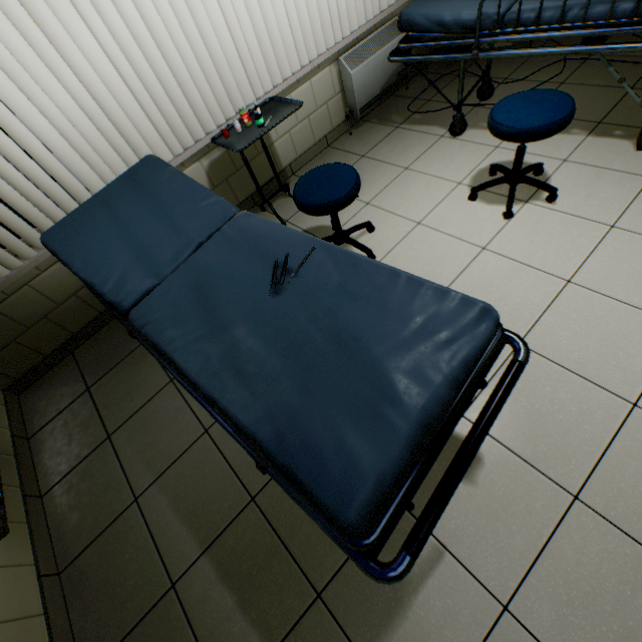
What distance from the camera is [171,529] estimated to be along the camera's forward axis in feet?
5.39

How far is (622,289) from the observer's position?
1691 mm

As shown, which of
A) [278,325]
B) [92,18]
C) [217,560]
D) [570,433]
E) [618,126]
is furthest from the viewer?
[618,126]

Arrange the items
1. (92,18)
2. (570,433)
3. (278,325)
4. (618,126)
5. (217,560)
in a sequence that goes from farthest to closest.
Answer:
(618,126), (92,18), (217,560), (570,433), (278,325)

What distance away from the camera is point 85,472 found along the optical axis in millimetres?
1961

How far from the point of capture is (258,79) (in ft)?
7.96

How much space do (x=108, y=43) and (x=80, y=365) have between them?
2.14 meters

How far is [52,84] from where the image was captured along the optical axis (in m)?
1.75

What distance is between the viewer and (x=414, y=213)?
7.95ft

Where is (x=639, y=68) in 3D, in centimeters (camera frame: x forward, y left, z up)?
(264, -262, 207)

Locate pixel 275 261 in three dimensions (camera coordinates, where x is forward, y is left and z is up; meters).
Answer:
(1.28, 0.18, 0.24)

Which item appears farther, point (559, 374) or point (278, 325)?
point (559, 374)

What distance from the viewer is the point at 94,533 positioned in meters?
1.74

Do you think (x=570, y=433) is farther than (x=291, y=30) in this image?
No

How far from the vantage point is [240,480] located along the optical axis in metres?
1.68

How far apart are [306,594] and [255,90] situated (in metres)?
3.16

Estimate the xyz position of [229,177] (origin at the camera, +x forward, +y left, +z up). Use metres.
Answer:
(2.77, 0.79, 1.24)

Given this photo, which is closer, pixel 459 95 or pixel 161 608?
pixel 161 608

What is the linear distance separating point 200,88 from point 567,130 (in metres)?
2.74

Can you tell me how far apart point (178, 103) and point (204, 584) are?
9.21 ft

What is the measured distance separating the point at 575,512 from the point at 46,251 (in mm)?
3155

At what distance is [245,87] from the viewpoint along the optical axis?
2404 mm

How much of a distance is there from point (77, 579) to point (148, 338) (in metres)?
1.42
